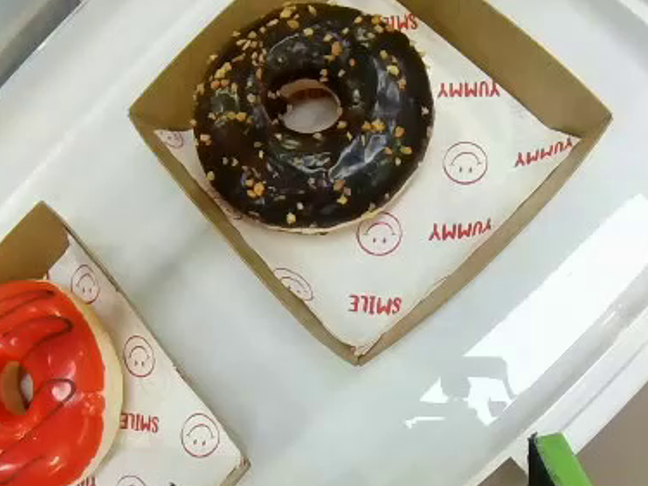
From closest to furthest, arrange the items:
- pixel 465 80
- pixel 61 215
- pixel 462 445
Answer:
pixel 462 445
pixel 465 80
pixel 61 215

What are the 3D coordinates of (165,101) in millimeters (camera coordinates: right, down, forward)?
(-64, -58, 246)

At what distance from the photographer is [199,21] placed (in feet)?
0.921

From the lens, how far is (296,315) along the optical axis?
0.745 feet

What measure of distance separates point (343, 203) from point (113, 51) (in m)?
0.149

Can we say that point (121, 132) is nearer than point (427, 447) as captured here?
No

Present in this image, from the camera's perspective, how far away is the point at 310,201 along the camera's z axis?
0.224 meters

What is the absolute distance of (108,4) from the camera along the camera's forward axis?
28.7 cm

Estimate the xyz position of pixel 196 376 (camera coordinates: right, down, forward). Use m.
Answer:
(-0.052, 0.054, 0.249)

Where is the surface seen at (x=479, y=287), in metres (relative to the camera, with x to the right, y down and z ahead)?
(0.060, 0.017, 0.237)

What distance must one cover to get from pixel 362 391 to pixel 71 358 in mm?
116

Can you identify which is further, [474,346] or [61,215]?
[61,215]

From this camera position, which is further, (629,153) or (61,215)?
(61,215)

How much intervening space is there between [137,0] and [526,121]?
194 millimetres

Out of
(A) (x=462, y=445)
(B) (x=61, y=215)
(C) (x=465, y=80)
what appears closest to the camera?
(A) (x=462, y=445)

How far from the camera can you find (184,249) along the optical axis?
0.852 ft

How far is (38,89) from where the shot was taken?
0.941 feet

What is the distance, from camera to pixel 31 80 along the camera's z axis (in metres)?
0.286

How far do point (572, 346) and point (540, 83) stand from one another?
0.334ft

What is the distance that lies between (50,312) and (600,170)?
229mm

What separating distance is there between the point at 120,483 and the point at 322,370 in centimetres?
10.1

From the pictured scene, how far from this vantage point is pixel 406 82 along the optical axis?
22.7 cm

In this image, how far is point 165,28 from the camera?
0.284 metres
